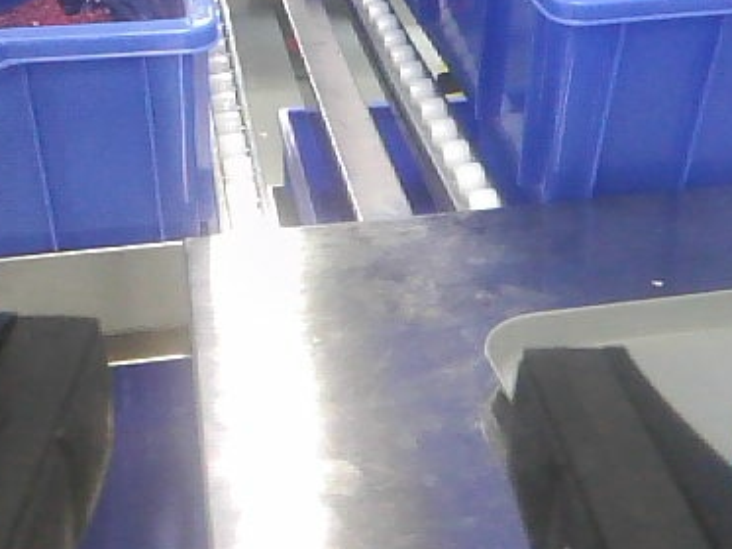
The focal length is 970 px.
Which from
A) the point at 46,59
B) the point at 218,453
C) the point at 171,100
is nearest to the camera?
the point at 218,453

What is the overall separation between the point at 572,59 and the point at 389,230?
0.498 feet

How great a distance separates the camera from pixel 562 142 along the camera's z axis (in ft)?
2.05

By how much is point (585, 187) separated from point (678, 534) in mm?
573

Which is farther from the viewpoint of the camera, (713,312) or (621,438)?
(713,312)

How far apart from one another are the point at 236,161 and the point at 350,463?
1.172 feet

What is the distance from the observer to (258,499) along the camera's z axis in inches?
16.24

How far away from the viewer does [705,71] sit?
2.019 ft

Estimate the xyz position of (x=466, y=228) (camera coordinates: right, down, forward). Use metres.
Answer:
(0.061, -0.029, 0.611)

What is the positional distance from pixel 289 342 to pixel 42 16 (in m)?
0.44

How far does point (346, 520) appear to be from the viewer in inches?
15.86

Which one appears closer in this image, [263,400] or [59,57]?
[263,400]

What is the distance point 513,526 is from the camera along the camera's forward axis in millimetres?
403

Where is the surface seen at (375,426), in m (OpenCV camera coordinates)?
(0.003, 0.069, 0.452)

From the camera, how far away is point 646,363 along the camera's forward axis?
1.592 feet

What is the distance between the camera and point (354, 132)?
0.71 m

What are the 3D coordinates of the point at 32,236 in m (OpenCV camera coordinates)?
(-0.206, -0.023, 0.584)

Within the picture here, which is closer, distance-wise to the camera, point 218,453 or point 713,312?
point 218,453

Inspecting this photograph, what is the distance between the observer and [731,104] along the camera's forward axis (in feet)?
2.07

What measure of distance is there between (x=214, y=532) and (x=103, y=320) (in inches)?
10.63

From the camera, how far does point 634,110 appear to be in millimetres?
622

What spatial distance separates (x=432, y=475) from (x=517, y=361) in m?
0.09

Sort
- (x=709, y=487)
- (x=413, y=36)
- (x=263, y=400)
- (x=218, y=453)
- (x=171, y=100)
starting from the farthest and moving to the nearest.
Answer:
(x=413, y=36) → (x=171, y=100) → (x=263, y=400) → (x=218, y=453) → (x=709, y=487)
